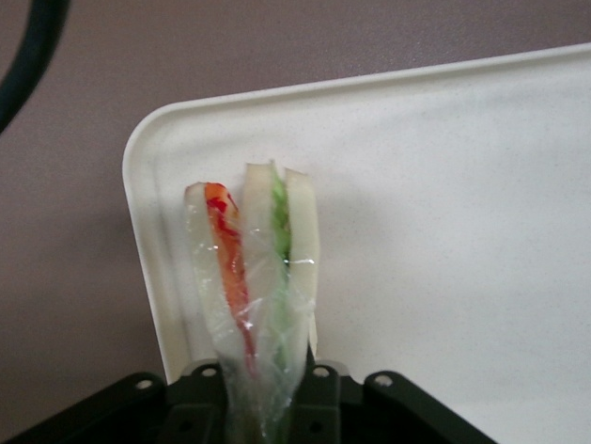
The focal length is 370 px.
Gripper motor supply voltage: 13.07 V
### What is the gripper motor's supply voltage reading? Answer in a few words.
13.07 V

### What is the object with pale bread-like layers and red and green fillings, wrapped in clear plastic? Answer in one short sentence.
It is a wrapped sandwich.

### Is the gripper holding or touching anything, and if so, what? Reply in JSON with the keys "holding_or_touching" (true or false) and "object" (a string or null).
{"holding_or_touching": true, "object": "sandwich"}

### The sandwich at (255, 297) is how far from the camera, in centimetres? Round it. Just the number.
14

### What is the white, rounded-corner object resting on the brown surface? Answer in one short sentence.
It is a tray.

